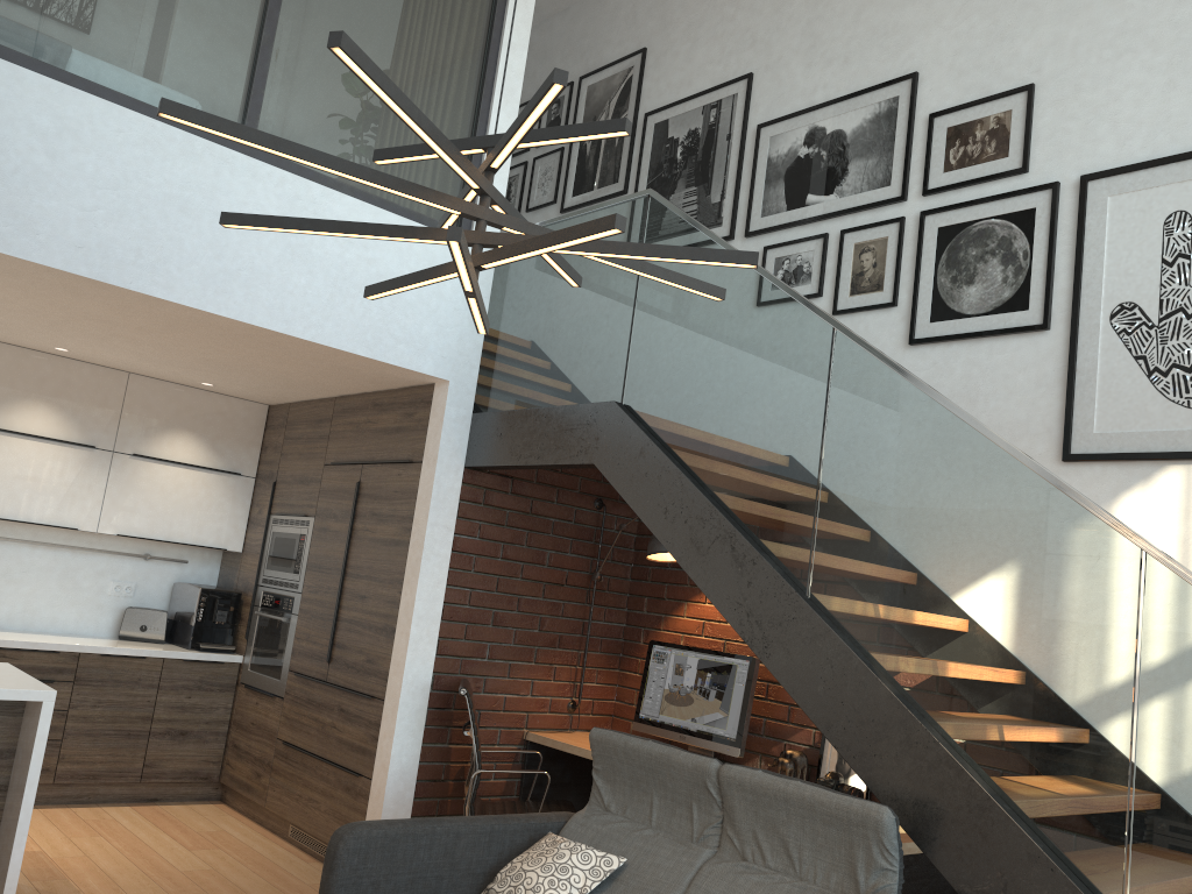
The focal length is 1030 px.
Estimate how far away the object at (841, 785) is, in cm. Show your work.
Opposite edges: (818, 779), (864, 798)
Actual size ~ 20.9 cm
Size in the image = sqrt((864 - 818)**2 + (798 - 779)**2) = 50 px
Distance from the camera = focal length * actual size / size in the image = 1030 * 20.9 / 50 = 430.5 cm
